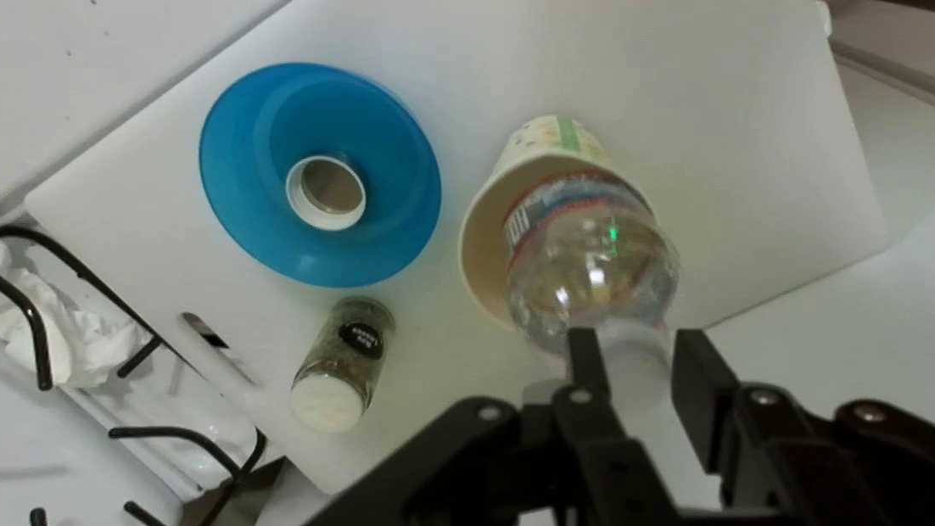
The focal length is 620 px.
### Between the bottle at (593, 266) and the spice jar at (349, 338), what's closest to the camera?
the bottle

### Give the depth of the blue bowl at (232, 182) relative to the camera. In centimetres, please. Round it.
~33 cm

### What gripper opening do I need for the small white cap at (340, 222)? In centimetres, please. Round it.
~4 cm

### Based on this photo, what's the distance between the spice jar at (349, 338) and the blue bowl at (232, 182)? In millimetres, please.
~104 mm

